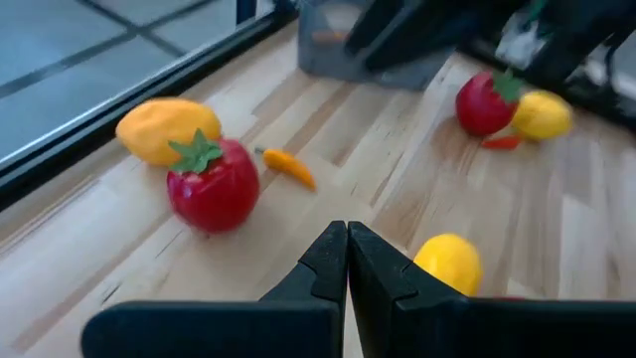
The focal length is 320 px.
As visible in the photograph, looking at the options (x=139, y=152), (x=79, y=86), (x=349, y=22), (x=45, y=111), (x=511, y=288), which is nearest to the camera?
(x=139, y=152)

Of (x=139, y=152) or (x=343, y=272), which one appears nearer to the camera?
(x=343, y=272)

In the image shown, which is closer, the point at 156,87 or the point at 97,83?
the point at 156,87

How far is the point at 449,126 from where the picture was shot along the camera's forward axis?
0.390m

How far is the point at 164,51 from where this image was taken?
1728mm

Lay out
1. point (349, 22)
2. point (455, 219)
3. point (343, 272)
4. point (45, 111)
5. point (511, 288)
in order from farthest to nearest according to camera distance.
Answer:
point (45, 111) > point (349, 22) > point (455, 219) > point (511, 288) > point (343, 272)

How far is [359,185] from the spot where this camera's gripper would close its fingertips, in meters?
0.202

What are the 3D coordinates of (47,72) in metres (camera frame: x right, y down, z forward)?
(-1.272, -0.511, 1.486)

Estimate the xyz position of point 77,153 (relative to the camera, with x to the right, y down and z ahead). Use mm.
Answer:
(-201, -23, 264)

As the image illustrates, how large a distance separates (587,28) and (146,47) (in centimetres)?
190.8

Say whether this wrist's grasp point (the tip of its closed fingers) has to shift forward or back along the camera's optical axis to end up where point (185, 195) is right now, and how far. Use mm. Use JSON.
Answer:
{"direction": "forward", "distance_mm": 101}

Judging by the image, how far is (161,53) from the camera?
5.613 feet

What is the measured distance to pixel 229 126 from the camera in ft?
1.058

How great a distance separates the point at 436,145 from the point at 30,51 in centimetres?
202.7

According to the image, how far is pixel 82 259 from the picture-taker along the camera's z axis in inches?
8.78

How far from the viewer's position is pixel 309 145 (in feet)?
1.078

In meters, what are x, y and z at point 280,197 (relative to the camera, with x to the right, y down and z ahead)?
(-0.035, 0.014, 0.285)

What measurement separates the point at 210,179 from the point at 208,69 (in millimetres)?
201

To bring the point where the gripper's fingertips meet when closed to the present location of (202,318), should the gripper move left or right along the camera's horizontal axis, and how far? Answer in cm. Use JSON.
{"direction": "left", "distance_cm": 2.3}

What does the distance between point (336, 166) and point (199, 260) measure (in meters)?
0.152

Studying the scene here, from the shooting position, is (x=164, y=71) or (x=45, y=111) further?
(x=45, y=111)

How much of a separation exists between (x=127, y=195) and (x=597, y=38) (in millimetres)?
575

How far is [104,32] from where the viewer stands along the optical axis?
5.688ft

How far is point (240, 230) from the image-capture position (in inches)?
10.20

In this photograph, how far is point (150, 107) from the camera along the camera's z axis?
0.814 feet

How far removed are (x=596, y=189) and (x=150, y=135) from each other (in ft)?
1.549

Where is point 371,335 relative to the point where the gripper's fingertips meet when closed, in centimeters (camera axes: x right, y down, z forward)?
(0.2, 1.7, -3.5)
